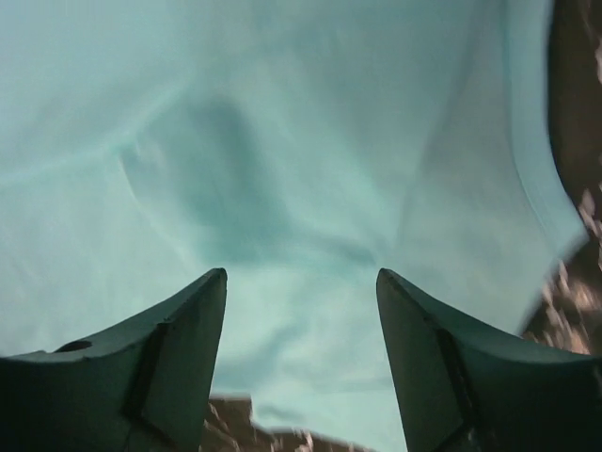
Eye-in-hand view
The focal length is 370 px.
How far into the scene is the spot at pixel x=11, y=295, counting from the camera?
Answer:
The depth is 31.3 centimeters.
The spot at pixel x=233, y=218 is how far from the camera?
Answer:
Looks like 21.4 centimeters.
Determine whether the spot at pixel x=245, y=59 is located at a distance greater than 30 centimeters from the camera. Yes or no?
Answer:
no
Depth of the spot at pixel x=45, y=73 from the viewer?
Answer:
I'd estimate 18.7 centimeters.
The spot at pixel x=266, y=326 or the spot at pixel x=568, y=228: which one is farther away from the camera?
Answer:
My answer is the spot at pixel x=266, y=326.
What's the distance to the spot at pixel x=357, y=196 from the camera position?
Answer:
Close to 19.0 centimeters.
